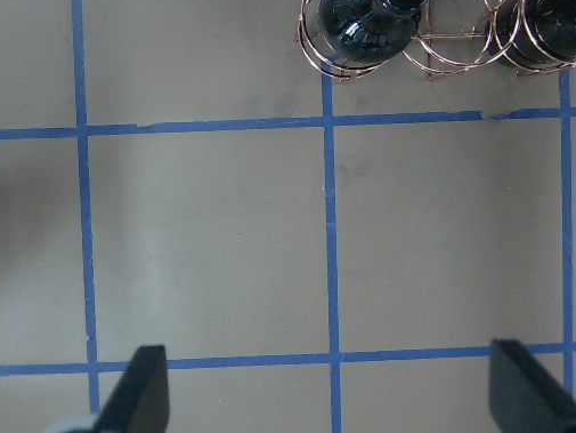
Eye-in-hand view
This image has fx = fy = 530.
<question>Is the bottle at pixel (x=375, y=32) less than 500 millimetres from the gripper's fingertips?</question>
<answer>Yes.</answer>
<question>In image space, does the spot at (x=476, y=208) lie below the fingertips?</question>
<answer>No.</answer>
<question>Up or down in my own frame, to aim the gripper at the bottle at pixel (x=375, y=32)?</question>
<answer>Up.</answer>
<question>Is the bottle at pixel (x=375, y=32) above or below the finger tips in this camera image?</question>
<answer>Above.</answer>
